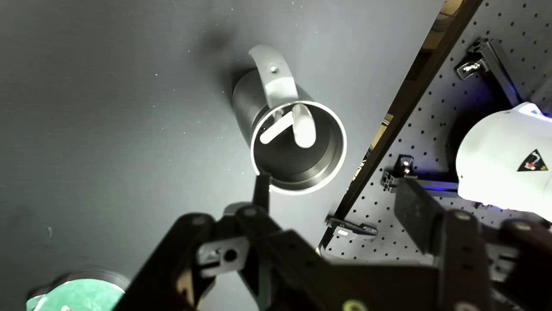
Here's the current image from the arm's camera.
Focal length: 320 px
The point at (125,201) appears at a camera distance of 50.0 cm.
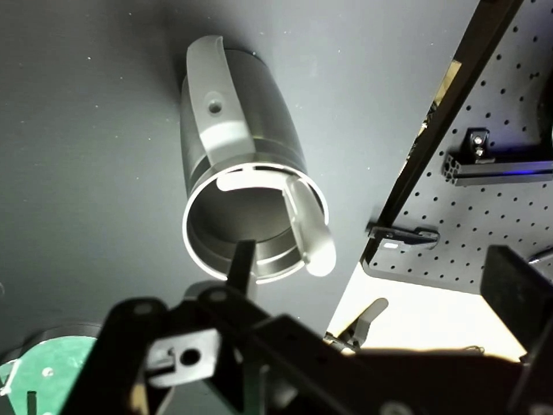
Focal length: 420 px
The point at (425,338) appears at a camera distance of 203.4 cm.
